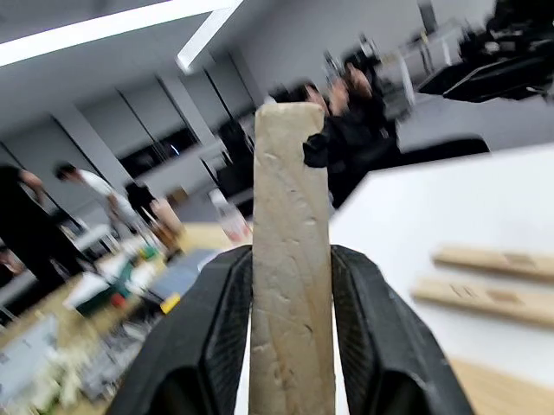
**Question:** How far into the scene is the short crossbar at <291, 328>, counting from the camera? (Unit: centimetres) Roughly is fine.
**Answer:** 8 cm

**Question:** Which one is more in the foreground, the point at <436, 282> or the point at <215, 315>?
**Answer:** the point at <215, 315>

**Question:** How far does the camera sit from the point at <527, 307>? (Unit: centimetres) Roughly is fine.
**Answer:** 30 cm

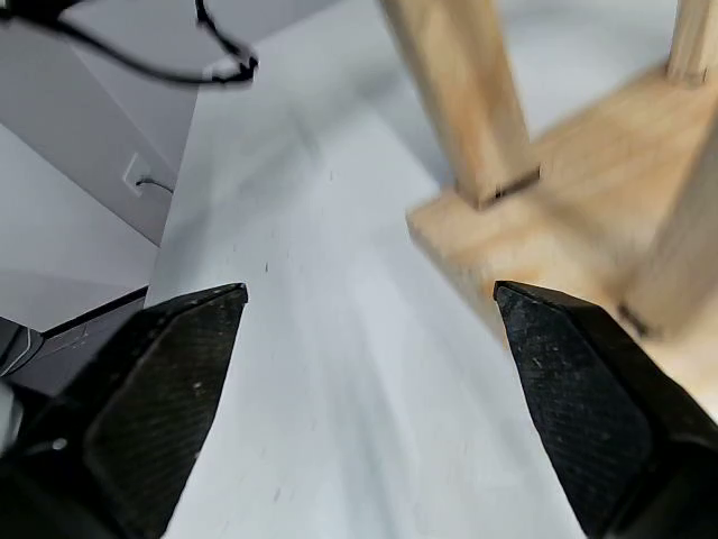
**Question:** How far into the scene is the point at <303, 308>, counting from the camera? (Unit: centimetres) Roughly is fine.
**Answer:** 21 cm

**Question:** Which one is more in the foreground, the point at <463, 408> or the point at <514, 153>?
**Answer:** the point at <463, 408>

**Question:** How far does the camera sit from the point at <615, 254>? (Unit: centimetres) Roughly is fine.
**Answer:** 15 cm

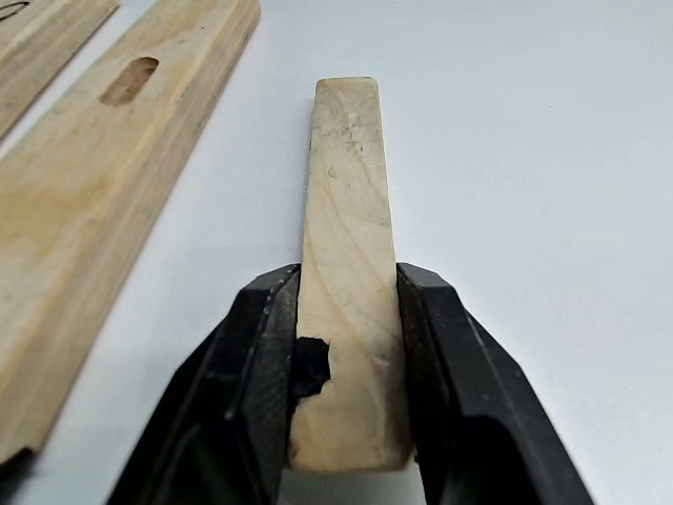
**Question:** How far into the scene is the crossbar at <346, 209>, counting from the camera? (Unit: centimetres) Roughly is fine.
**Answer:** 11 cm

**Question:** Which one is more in the foreground, the point at <122, 80> or the point at <247, 263>?
**Answer:** the point at <247, 263>

**Question:** How far does the camera sit from the point at <251, 16>? (Unit: centimetres) Roughly is fine.
**Answer:** 19 cm

